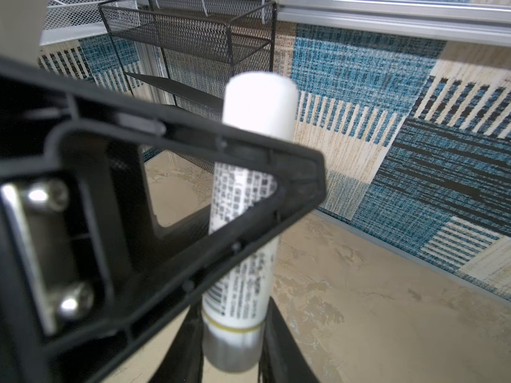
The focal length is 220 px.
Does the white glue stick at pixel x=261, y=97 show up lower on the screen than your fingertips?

No.

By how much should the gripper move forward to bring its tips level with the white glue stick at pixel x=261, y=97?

0.6 cm or so.

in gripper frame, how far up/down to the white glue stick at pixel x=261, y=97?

You'd move 8.1 cm up.

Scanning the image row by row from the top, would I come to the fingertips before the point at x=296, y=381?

Yes.

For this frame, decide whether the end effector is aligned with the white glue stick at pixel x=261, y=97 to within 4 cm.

no

